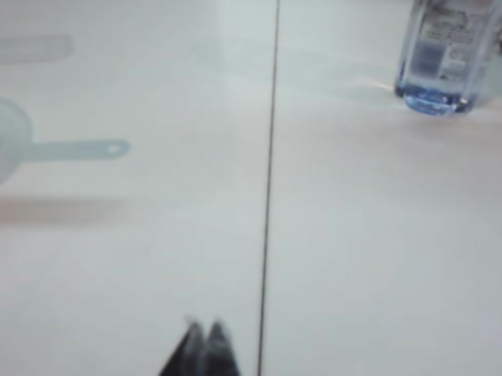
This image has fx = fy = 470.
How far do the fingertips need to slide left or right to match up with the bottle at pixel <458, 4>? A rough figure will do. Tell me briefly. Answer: Probably 143 millimetres right.
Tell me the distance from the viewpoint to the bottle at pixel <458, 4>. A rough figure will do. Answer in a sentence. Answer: That's 319 millimetres.
